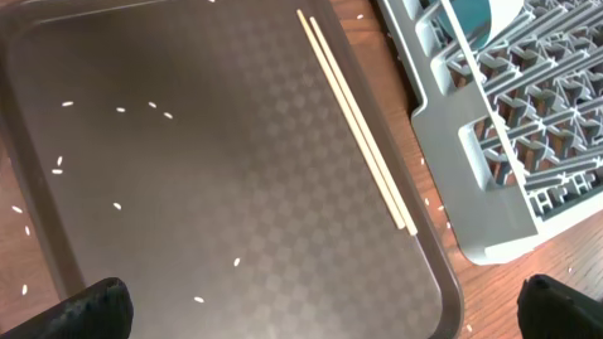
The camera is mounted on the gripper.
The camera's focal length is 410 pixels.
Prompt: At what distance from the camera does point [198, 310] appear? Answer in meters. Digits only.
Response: 0.327

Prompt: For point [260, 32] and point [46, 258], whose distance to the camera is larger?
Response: point [260, 32]

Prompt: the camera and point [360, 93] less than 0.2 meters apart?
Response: No

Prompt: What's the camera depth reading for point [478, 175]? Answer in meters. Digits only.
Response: 0.362

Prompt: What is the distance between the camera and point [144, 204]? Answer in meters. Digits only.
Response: 0.332

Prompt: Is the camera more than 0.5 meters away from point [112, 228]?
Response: No

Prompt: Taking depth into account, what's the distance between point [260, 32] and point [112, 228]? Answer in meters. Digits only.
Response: 0.218

